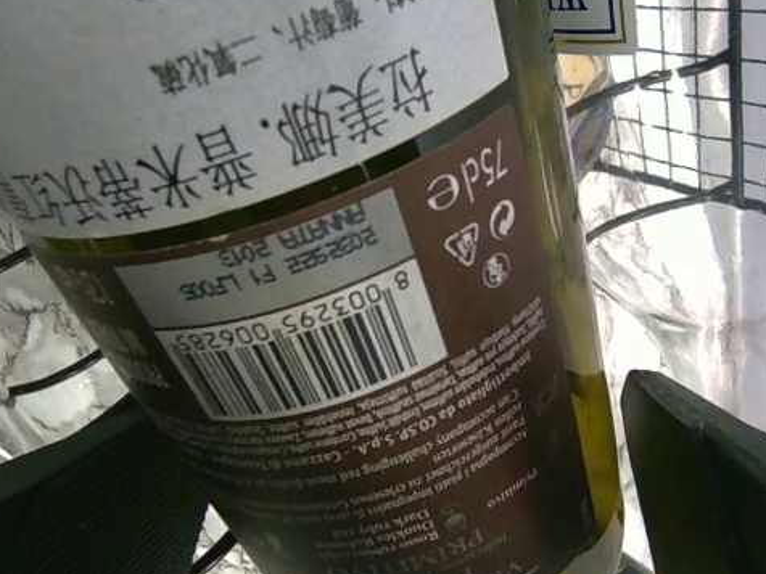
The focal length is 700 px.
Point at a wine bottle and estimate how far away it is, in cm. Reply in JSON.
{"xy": [235, 82], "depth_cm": 5.8}
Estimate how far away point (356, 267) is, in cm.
7.0
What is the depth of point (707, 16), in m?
0.398
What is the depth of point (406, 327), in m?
0.076
